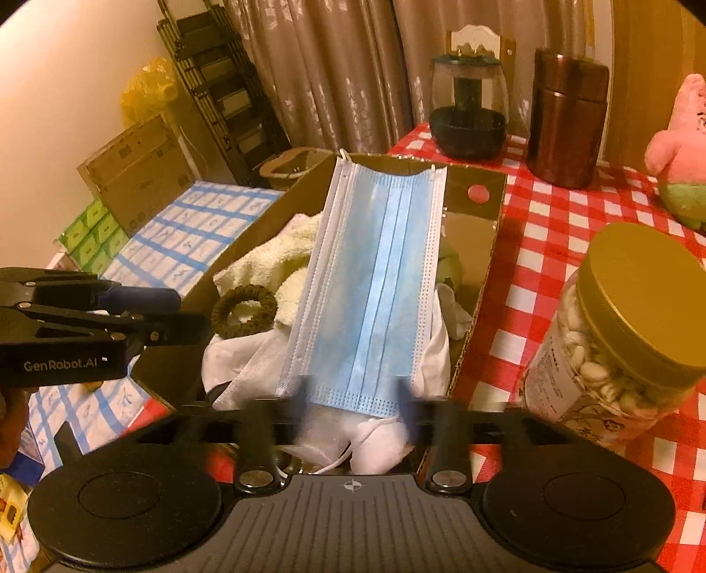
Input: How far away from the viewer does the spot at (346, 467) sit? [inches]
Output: 6.5 in
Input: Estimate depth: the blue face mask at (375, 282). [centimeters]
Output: 21.9 cm
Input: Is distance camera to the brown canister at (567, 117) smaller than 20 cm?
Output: no
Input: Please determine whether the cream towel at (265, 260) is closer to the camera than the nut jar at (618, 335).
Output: no
